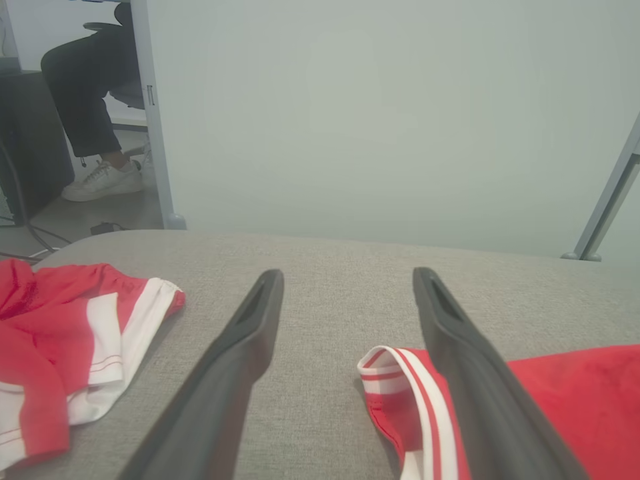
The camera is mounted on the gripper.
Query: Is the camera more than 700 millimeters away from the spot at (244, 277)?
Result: No
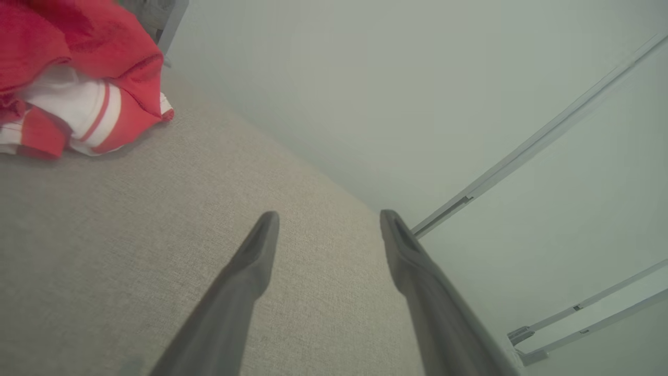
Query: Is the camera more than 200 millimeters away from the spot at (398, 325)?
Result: Yes
